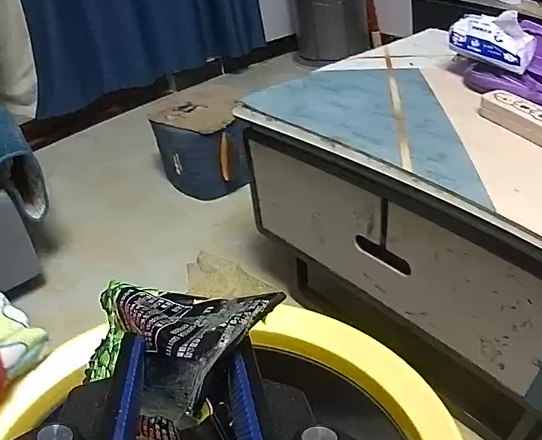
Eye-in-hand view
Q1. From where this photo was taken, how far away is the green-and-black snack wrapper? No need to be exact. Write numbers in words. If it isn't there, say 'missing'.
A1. Four inches.

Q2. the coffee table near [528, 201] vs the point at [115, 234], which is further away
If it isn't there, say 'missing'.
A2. The point at [115, 234].

